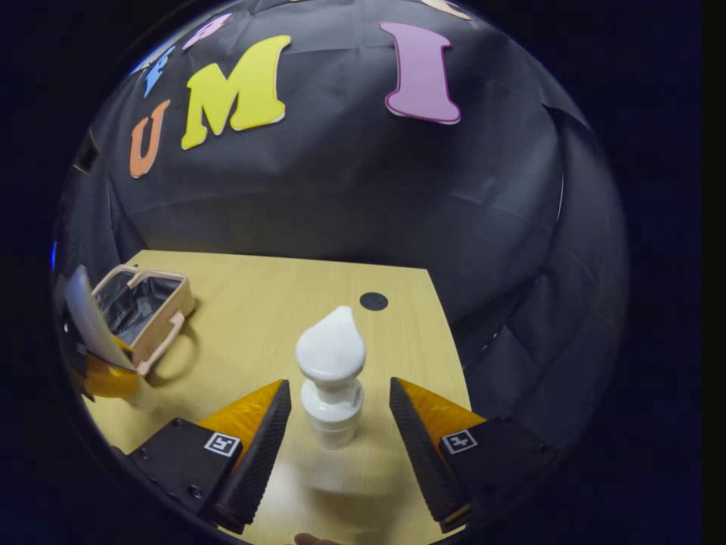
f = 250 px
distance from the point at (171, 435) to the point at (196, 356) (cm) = 31.8
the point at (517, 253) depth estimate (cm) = 59.9
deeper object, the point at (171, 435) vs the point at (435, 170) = point at (435, 170)
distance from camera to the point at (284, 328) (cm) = 38.0
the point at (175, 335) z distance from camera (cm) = 30.7
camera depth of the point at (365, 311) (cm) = 43.1
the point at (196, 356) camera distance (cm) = 30.3
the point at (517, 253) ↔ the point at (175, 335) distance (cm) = 81.3
